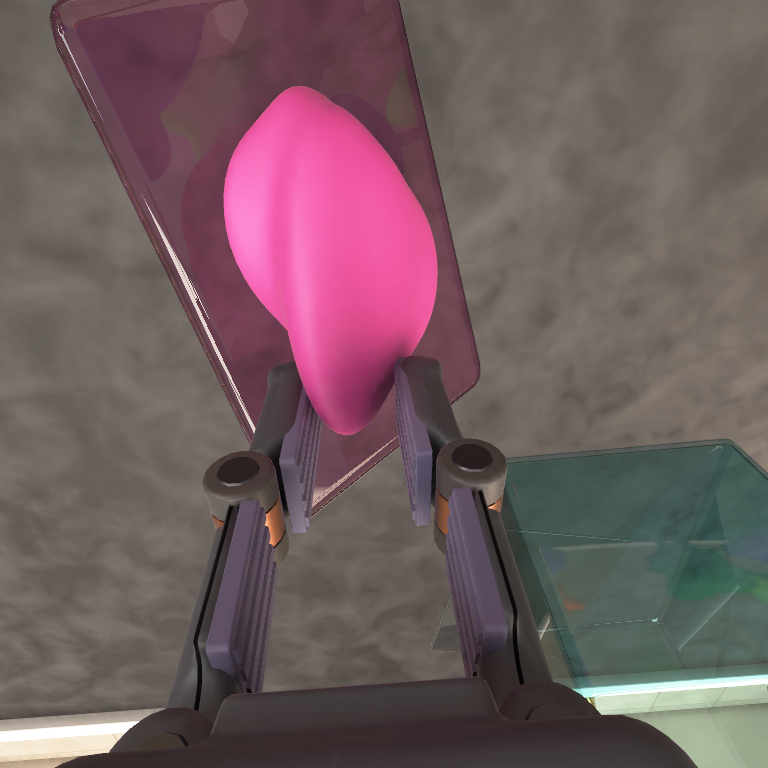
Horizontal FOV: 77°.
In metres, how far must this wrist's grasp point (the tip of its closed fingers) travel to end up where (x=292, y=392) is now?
0.02

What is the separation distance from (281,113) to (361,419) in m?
0.08

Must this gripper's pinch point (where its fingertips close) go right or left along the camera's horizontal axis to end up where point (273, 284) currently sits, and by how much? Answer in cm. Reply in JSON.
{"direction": "left", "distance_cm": 1.9}

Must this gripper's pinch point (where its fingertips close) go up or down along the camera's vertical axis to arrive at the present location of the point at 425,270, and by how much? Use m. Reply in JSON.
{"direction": "up", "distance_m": 0.045}

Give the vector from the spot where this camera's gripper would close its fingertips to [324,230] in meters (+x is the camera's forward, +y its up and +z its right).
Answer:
(-0.032, 0.044, -0.005)

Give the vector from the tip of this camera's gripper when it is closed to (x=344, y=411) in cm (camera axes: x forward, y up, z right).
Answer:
(-1.6, 0.4, -0.2)

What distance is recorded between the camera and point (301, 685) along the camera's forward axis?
0.56 metres

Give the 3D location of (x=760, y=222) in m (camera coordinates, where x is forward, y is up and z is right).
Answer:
(0.300, 0.101, 0.236)

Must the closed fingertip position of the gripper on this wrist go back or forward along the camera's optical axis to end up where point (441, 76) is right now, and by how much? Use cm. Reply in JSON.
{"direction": "forward", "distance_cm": 11.4}

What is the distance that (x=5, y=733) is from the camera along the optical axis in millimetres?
550

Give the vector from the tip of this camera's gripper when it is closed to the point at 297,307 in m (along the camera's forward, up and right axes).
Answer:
(-0.030, 0.027, -0.012)

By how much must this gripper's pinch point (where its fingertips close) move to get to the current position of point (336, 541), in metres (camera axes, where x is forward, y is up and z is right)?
(0.297, -0.132, -0.035)

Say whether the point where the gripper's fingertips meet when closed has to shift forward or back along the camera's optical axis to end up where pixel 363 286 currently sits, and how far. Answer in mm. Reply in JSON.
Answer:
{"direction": "back", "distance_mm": 22}

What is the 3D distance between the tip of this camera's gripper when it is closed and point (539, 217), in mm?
216

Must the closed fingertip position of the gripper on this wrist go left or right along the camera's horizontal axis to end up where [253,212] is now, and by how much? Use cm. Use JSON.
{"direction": "left", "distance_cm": 2.3}

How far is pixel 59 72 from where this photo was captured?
0.785 feet

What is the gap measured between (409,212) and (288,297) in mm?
44

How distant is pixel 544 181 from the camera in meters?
0.28

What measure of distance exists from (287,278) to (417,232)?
47 mm

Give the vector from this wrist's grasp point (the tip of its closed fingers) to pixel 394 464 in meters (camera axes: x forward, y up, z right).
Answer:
(0.253, -0.055, 0.016)
